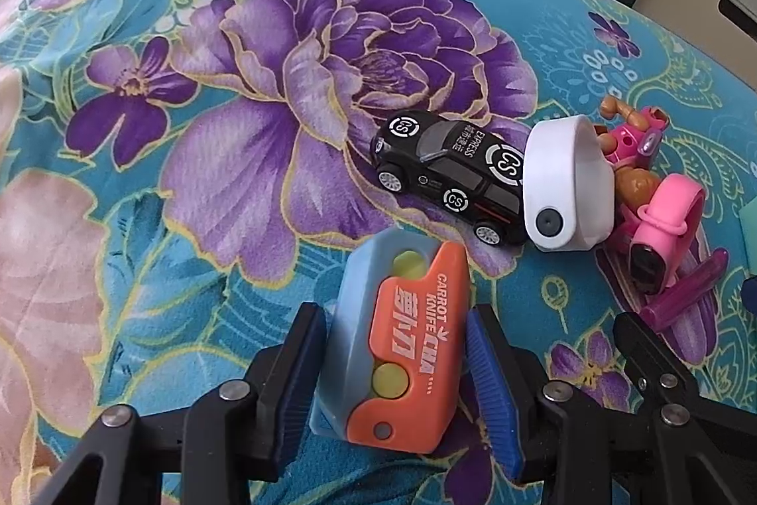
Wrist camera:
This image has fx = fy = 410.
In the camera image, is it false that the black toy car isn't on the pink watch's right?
No
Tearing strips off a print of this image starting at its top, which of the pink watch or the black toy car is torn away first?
The black toy car
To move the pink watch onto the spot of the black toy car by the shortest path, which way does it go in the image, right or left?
Left
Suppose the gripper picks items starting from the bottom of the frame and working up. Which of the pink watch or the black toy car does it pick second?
The black toy car
